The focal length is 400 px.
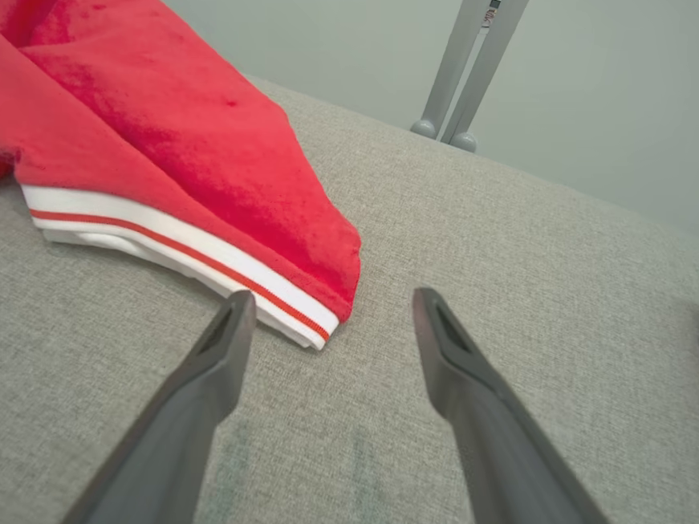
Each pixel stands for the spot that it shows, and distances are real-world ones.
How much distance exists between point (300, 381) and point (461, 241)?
5.53 inches

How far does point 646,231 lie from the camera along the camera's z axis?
0.330 m

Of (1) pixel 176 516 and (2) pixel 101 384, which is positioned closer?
(1) pixel 176 516

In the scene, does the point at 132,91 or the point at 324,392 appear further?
the point at 132,91

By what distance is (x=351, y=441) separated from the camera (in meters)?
0.155

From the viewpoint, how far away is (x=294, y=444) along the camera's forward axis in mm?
150

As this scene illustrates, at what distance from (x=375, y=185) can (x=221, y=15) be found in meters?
0.558

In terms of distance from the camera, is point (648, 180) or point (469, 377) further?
point (648, 180)

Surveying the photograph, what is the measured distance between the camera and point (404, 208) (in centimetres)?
26.4

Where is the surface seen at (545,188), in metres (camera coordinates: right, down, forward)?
(0.164, -0.061, 0.346)

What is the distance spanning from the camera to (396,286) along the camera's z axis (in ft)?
0.701

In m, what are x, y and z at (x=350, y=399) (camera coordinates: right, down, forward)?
(0.000, 0.058, 0.166)

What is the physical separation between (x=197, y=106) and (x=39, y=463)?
176mm

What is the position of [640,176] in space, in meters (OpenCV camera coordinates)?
(0.435, -0.129, 0.618)

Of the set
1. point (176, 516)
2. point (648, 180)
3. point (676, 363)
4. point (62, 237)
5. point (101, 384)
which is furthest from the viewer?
point (648, 180)

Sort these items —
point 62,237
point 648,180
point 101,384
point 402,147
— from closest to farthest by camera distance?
point 101,384, point 62,237, point 402,147, point 648,180

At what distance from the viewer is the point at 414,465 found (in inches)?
6.12

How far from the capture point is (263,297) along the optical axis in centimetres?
16.7

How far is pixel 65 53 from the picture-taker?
0.194m

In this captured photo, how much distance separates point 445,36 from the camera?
57.4cm

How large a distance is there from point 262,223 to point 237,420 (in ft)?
0.275

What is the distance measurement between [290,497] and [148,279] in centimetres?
11.5

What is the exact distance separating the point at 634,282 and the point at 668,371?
0.069 meters
